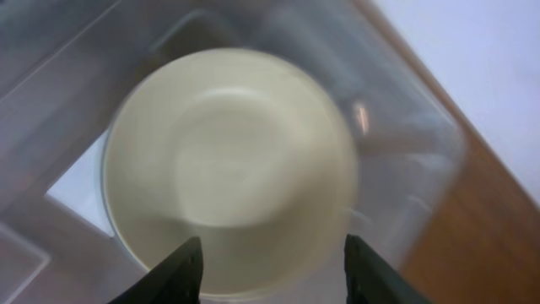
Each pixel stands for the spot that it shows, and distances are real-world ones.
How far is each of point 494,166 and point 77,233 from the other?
541 millimetres

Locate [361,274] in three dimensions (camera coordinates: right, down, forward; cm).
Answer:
(2.6, 3.4, 7.6)

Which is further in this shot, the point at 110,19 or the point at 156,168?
the point at 110,19

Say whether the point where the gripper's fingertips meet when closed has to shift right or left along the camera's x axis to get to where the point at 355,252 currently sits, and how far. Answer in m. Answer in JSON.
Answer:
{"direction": "right", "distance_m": 0.027}

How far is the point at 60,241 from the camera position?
0.23m

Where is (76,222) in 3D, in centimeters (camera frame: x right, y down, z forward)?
(-16.9, 6.3, 23.9)

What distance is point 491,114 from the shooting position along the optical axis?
1.270 ft

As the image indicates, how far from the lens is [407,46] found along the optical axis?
1.207 feet

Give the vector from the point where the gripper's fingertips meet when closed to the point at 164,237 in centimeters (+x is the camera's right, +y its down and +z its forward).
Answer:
(-8.3, 3.4, 12.3)

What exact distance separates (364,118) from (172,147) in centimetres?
23.0

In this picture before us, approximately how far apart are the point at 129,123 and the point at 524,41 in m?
0.41

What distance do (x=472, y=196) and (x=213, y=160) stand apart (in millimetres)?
376

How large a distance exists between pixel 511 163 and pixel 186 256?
1.714ft

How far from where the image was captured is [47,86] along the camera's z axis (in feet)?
0.78

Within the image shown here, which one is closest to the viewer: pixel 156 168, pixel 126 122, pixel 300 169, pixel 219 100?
pixel 126 122

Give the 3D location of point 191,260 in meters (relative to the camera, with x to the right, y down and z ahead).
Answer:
(-0.023, 0.032, 0.081)

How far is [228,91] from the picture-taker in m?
0.25

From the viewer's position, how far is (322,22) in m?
0.33

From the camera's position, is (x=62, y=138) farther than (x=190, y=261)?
Yes

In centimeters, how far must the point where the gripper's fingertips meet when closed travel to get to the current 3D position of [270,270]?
15.5

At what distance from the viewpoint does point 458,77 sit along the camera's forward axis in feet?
1.25

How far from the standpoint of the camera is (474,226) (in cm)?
38.9

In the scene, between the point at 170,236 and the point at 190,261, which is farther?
the point at 170,236

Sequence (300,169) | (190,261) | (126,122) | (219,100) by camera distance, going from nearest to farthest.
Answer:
(190,261) < (126,122) < (219,100) < (300,169)

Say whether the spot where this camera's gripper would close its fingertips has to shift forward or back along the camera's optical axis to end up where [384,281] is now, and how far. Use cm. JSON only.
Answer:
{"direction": "back", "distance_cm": 3.1}

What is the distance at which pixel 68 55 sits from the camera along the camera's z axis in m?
0.24

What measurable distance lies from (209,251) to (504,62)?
15.77 inches
